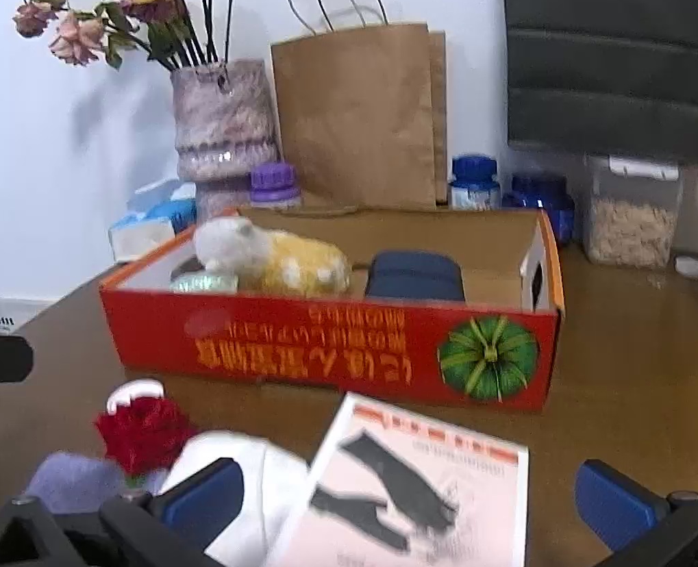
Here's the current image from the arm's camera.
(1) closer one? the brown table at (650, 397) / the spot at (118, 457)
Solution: spot at (118, 457)
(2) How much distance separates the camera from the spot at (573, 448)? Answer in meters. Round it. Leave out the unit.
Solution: 0.25
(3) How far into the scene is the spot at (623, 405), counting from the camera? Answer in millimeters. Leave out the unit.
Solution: 281
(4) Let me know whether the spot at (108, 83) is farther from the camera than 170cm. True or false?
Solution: false
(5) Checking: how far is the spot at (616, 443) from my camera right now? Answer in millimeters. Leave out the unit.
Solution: 250
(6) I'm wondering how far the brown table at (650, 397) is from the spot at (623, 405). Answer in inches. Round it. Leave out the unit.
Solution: 1
